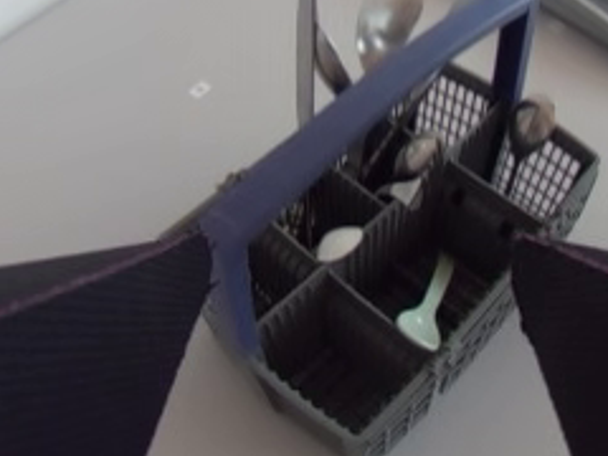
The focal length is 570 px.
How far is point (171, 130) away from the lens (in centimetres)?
50.4

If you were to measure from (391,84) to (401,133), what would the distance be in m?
0.127

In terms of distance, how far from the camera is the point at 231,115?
1.670ft

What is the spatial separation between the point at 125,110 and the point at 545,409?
0.438 m

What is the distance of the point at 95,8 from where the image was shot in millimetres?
616

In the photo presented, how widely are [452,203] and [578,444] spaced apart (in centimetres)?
26.8

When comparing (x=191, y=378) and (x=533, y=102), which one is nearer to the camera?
(x=533, y=102)

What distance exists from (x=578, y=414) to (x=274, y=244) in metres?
0.246

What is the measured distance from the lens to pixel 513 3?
0.250 meters

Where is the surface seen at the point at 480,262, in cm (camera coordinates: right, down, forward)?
(11.2, 2.5, 36.0)

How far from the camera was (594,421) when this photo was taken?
8.0 centimetres

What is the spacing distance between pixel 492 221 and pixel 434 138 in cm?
6.1

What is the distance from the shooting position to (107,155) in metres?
0.494

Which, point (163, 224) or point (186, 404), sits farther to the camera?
point (163, 224)

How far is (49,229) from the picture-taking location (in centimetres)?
45.5

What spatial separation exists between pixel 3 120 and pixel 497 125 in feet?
1.537

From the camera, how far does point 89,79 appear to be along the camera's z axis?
1.799 ft

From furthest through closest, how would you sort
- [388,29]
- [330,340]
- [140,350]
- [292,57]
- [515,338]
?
[292,57] > [515,338] > [330,340] > [388,29] > [140,350]

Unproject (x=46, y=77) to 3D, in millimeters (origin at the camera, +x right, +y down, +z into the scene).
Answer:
(-277, -147, 555)

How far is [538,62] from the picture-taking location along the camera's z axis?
20.36 inches

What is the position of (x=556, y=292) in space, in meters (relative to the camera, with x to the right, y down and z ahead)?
(0.043, 0.013, 0.092)

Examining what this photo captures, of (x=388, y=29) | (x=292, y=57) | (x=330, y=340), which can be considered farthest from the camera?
(x=292, y=57)

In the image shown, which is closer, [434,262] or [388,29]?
[388,29]
